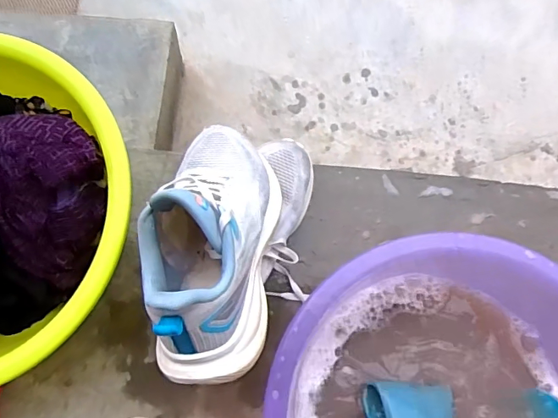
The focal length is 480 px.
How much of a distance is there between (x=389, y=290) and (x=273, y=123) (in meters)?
0.549

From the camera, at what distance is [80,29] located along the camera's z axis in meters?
0.846

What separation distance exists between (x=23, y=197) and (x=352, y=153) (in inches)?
26.14

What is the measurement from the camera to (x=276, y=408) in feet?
1.357

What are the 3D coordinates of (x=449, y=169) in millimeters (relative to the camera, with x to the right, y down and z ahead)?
(335, -78, 965)

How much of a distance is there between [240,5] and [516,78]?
0.606 meters

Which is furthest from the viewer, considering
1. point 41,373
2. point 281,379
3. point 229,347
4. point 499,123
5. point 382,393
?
point 499,123

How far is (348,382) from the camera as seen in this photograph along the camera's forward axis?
1.658 ft

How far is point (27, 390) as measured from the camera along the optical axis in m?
0.525

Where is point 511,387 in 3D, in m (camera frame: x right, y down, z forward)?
(0.240, 0.186, 0.512)

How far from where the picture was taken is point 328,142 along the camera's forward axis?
3.203ft

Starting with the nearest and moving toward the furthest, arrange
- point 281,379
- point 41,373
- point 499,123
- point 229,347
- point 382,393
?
1. point 229,347
2. point 281,379
3. point 382,393
4. point 41,373
5. point 499,123

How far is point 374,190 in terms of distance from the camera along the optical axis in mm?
592

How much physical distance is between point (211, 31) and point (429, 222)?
68.0 cm

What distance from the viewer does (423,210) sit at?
0.590 m

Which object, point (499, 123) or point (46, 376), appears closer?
point (46, 376)

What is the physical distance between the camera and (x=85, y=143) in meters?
0.460

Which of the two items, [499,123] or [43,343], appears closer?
[43,343]

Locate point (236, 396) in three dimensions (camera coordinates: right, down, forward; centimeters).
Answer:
(-4.7, 20.7, 52.6)

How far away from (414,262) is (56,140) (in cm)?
38.8

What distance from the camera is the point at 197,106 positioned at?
0.990m

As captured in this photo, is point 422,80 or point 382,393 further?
point 422,80

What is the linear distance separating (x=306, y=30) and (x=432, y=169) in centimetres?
40.0
